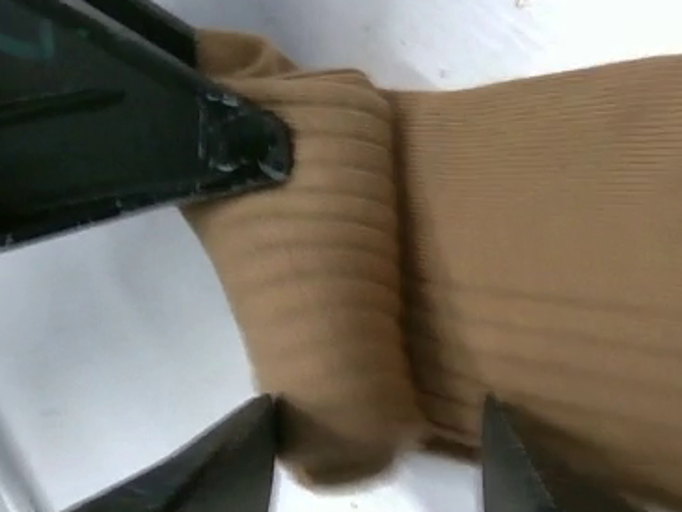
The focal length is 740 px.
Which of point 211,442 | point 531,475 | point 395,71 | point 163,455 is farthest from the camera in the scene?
point 163,455

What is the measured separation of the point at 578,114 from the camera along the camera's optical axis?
0.134 m

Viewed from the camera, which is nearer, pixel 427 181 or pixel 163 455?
pixel 427 181

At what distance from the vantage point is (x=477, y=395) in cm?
14.9

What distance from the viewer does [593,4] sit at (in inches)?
5.35

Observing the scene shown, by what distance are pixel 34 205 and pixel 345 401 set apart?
75 millimetres

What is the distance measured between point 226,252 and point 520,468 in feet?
0.275

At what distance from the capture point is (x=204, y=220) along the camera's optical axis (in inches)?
6.49

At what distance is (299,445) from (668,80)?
0.326 ft

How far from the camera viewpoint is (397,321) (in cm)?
15.7

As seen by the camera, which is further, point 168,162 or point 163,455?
point 163,455

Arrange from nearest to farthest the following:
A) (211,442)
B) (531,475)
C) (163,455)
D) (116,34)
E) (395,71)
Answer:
1. (531,475)
2. (211,442)
3. (116,34)
4. (395,71)
5. (163,455)

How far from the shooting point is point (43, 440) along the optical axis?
1.058 feet

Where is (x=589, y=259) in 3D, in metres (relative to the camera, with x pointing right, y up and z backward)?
(0.045, -0.001, -0.130)

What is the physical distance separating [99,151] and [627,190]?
101 millimetres

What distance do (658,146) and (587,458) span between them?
0.058 meters

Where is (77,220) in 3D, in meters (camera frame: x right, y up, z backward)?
(-0.053, 0.007, -0.154)

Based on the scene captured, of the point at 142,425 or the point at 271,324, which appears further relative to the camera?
the point at 142,425

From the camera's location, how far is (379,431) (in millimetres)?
150

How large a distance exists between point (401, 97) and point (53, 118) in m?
0.072

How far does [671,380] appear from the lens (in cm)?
11.7

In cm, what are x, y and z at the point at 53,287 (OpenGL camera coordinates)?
(-11.4, -1.3, -30.2)

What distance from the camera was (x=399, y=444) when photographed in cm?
15.4
